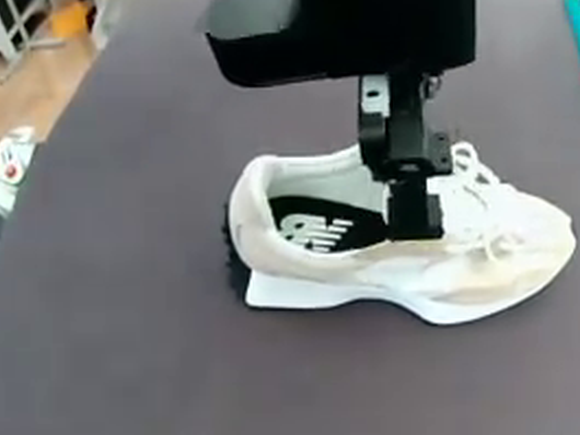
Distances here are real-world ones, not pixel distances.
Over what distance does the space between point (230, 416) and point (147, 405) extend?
0.070 m

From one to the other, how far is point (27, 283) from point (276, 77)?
342 millimetres

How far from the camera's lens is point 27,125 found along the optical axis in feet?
5.029

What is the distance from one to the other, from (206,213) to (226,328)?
11.1 centimetres

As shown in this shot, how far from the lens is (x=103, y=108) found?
1.631 feet

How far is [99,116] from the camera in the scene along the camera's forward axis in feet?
1.611

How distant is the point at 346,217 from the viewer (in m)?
0.363

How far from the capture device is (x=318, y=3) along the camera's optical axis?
157 mm

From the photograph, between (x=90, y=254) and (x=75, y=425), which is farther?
(x=90, y=254)

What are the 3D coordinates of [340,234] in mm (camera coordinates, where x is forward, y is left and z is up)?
(359, -39, -14)

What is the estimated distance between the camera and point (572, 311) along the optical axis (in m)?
0.357

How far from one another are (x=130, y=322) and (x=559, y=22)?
708 mm

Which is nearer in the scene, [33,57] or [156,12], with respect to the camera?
[156,12]

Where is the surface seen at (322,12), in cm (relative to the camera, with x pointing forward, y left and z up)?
(15.9, -0.9, 7.7)

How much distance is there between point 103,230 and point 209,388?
182mm

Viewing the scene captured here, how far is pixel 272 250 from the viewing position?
1.006ft

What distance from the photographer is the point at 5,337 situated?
366 mm

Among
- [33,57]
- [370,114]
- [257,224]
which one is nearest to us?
[370,114]

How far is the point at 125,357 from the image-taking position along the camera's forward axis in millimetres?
355

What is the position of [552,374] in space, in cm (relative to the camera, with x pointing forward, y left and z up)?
(33.0, -22.2, -13.1)

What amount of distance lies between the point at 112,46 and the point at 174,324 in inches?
15.54

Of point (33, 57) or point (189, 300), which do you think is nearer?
point (189, 300)

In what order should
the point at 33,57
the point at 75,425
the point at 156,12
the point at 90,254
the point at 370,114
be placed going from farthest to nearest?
the point at 33,57, the point at 156,12, the point at 90,254, the point at 75,425, the point at 370,114
